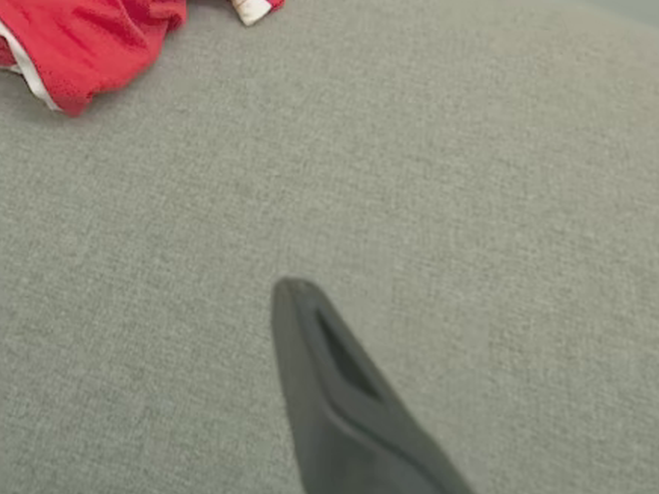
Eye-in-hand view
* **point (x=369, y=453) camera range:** 8 cm
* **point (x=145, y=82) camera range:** 34 cm
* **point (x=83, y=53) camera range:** 30 cm
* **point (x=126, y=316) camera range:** 25 cm
